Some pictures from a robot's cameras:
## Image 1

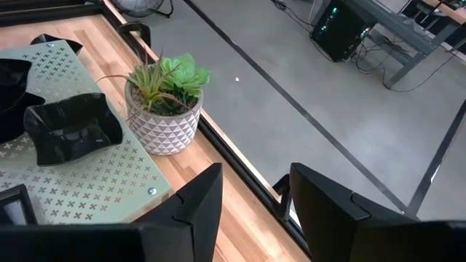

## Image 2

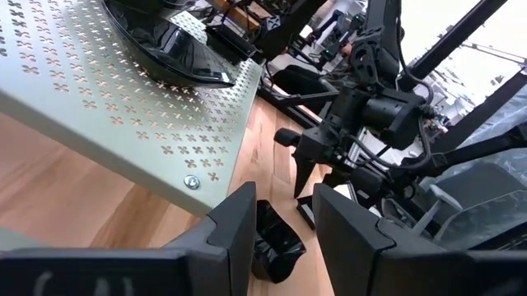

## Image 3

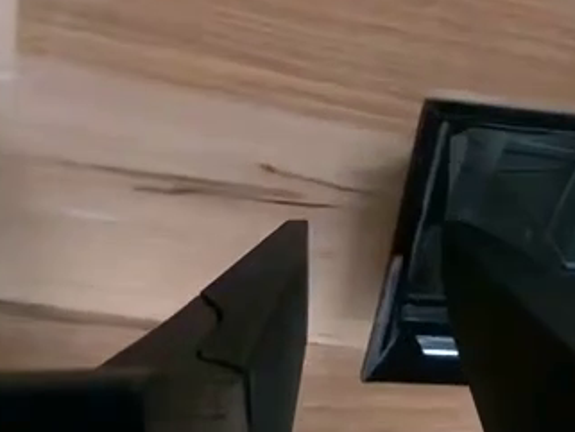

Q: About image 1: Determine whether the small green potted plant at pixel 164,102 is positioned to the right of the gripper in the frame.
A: no
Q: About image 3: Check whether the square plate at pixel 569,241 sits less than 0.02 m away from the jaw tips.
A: no
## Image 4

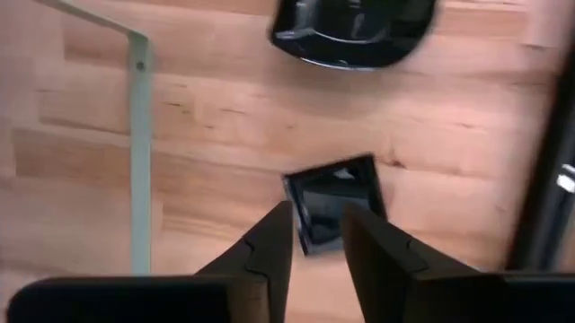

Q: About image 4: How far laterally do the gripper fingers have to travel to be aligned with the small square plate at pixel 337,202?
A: right 0.020 m
